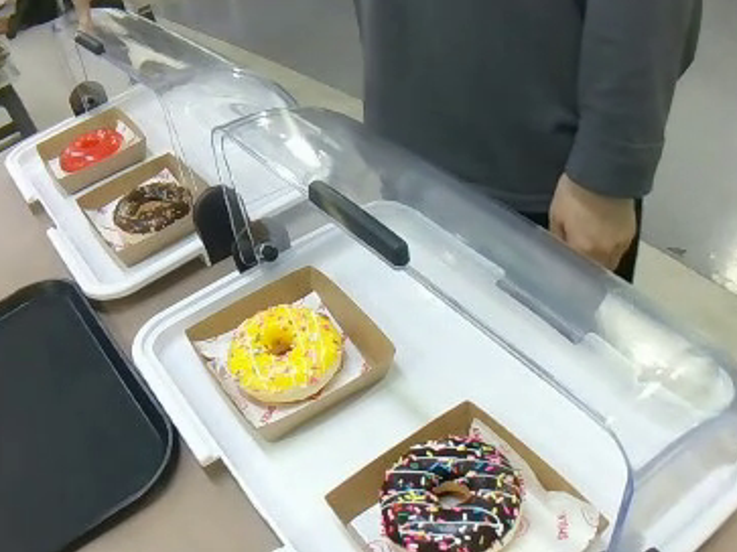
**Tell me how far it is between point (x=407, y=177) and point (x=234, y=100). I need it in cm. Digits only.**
21.4

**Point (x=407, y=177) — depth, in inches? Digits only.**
20.0

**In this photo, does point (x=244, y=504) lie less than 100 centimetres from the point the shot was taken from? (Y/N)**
Y

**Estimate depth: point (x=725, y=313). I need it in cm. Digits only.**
168.8

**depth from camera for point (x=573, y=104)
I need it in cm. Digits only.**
63.9

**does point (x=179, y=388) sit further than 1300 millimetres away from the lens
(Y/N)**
N

